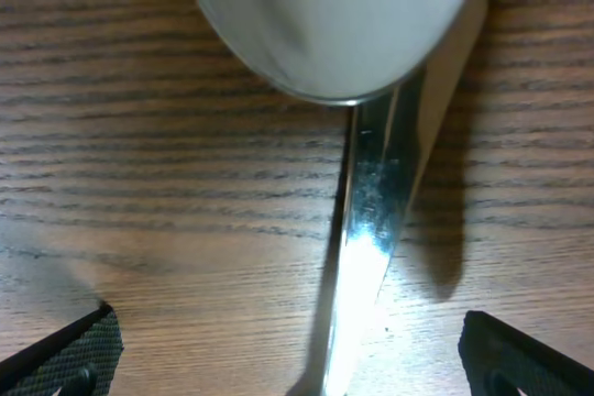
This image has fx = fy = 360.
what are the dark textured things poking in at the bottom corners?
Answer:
They look like the tips of the gripper's fingers.
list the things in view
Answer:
shiny metal strip, white rounded object, wood-grain surface, two gripper fingertips
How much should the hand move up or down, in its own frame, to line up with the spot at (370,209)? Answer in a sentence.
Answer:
The end-effector-frame vertical offset from the gripper line to the spot at (370,209) comes out to 3.6 centimetres up.
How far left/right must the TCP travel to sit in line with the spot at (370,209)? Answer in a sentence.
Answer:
The left/right displacement of the spot at (370,209) relative to the tool tip is 1.8 centimetres to the right.
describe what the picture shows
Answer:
A close-up of a wood-grain surface with a long shiny metal strip, like a utensil handle, partly covered by a smooth white rounded object at the top, and dark gripper tips in the lower corners.
